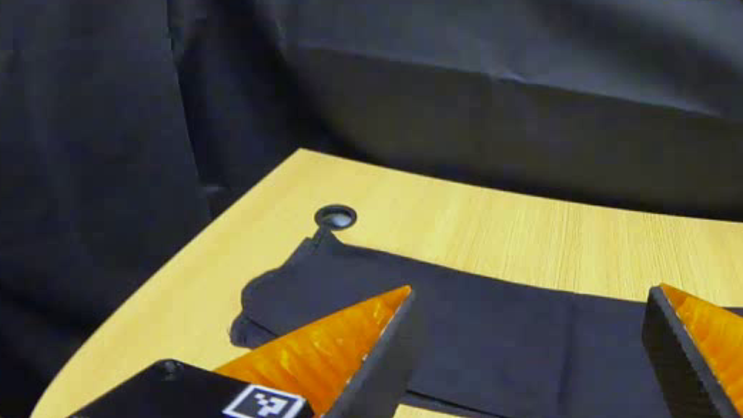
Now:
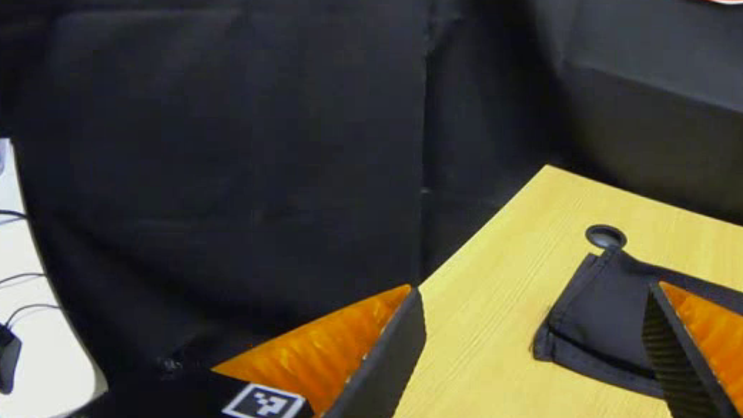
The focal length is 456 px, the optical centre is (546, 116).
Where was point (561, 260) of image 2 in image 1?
[281, 247]
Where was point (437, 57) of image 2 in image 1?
[192, 59]
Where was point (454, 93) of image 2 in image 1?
[213, 91]
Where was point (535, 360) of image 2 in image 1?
[233, 348]
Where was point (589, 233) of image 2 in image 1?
[321, 215]
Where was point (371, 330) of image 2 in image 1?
on the gripper
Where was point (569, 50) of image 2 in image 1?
[293, 32]
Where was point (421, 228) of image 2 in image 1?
hidden
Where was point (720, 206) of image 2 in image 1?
[471, 172]
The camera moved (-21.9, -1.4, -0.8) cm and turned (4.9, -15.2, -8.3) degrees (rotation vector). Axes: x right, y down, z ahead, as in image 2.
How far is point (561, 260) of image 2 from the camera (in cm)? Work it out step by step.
Same point in image 1: (281, 247)
Lens distortion: too large to triangulate
Depth by eye ≈ 49.3 cm
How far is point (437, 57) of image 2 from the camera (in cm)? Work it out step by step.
Same point in image 1: (192, 59)
Lens distortion: too large to triangulate
Depth by eye ≈ 75.5 cm
